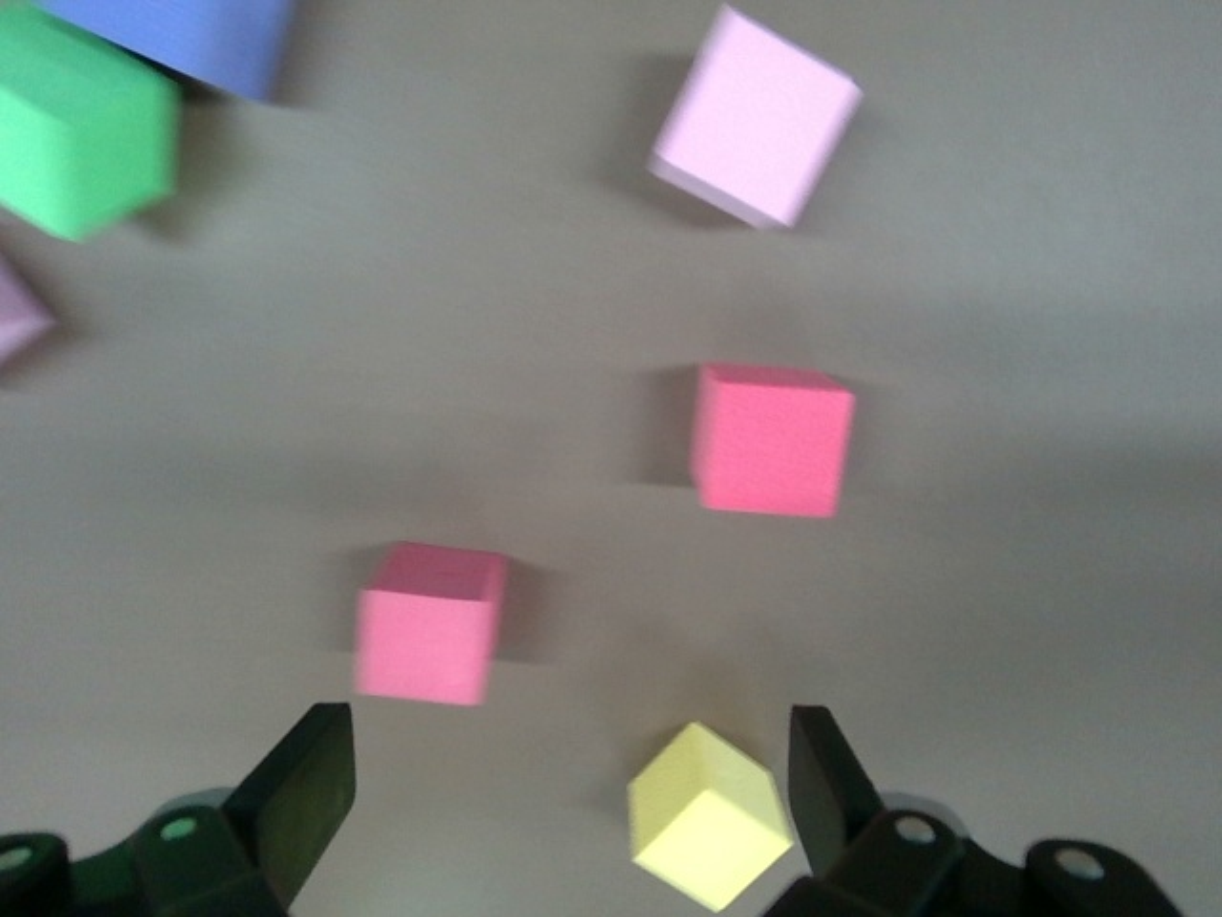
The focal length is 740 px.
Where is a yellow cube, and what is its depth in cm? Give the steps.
Location: (711, 814)
Endpoints: (648, 763), (761, 876)
Apparent size = sqrt((761 - 648)**2 + (876 - 763)**2) = 160 px
True size ~ 8.8 cm
Depth = focal length * true size / apparent size = 740 * 8.8 / 160 = 40.7 cm
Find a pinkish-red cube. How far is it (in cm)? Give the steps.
Location: (430, 621)
Endpoints: (418, 699), (437, 547)
Apparent size = sqrt((437 - 418)**2 + (699 - 547)**2) = 153 px
True size ~ 8.0 cm
Depth = focal length * true size / apparent size = 740 * 8.0 / 153 = 38.7 cm
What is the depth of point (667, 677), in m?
0.439
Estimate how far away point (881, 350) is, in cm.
38.5
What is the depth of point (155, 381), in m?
0.389
